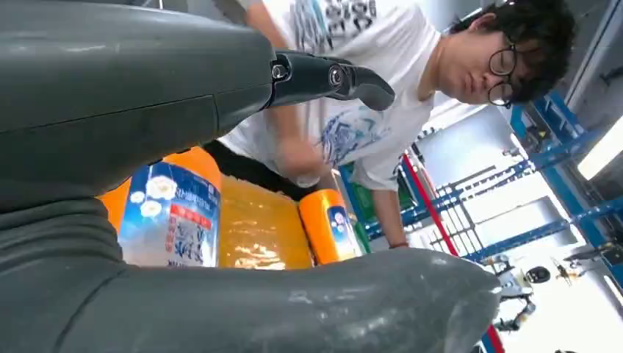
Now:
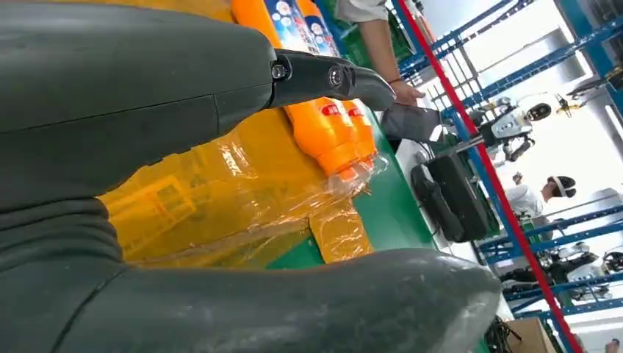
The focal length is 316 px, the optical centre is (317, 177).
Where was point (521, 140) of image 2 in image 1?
[523, 302]
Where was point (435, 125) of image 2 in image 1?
hidden
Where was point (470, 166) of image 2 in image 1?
hidden
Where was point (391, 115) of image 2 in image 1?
hidden
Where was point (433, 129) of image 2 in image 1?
hidden
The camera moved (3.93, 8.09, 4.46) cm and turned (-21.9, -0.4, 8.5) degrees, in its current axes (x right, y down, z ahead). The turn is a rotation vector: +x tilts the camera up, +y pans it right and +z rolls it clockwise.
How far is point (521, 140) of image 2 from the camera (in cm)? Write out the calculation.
Match in image 1: (523, 302)
Lens distortion: small
Corrected for the turn = (523, 302) rotated by (21.9, 0.4, -8.5) degrees = (522, 146)
Parallax in y = 146 − 140 = 6 px, too small to triangulate
Depth ≈ 346.1 cm
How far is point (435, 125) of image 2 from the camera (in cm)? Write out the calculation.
Match in image 1: hidden, so can't triangulate
Depth ≈ 82.7 cm
